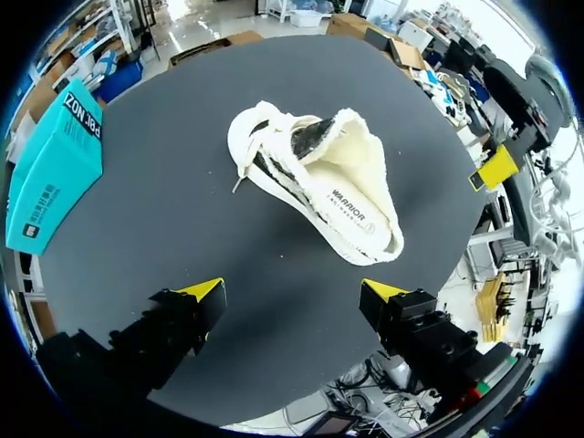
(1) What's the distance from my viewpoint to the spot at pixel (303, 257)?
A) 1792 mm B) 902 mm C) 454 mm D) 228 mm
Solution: D
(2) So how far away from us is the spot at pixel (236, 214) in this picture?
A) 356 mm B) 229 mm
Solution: B
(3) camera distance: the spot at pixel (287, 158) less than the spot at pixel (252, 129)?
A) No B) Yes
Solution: B
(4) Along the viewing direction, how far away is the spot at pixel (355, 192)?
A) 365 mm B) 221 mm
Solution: B
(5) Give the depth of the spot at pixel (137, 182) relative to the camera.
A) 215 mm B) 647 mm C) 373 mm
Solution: A
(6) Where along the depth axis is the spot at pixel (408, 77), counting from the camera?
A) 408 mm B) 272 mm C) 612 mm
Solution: A
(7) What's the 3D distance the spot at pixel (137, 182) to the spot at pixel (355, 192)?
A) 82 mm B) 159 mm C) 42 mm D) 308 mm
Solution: D
